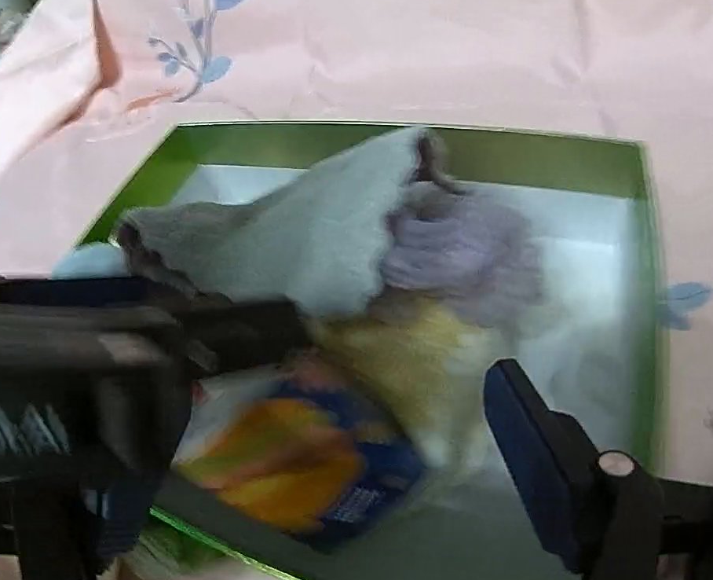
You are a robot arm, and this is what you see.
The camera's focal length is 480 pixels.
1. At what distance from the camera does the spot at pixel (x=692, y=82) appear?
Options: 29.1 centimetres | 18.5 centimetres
29.1 centimetres
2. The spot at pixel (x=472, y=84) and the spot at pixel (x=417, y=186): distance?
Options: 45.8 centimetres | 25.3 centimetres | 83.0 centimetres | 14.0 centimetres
25.3 centimetres
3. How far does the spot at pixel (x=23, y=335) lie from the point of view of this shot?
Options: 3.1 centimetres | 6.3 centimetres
6.3 centimetres
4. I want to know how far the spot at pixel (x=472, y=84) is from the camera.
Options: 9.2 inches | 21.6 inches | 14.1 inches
14.1 inches
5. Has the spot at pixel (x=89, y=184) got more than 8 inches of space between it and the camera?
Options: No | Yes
Yes
